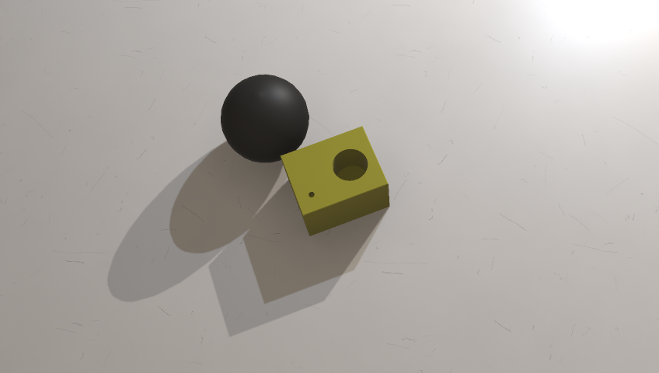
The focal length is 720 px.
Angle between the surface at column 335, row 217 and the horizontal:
90 deg
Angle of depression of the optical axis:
64 deg
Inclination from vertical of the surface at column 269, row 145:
22 deg
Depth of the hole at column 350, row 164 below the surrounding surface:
2.7 cm
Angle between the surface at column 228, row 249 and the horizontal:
0 deg
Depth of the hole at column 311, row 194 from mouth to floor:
0.5 cm
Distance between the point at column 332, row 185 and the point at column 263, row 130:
6.3 cm
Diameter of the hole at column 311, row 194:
0.4 cm
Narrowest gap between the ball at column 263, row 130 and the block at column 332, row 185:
0.5 cm
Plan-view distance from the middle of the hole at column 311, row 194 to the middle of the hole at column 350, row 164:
3.5 cm
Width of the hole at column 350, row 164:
2.6 cm
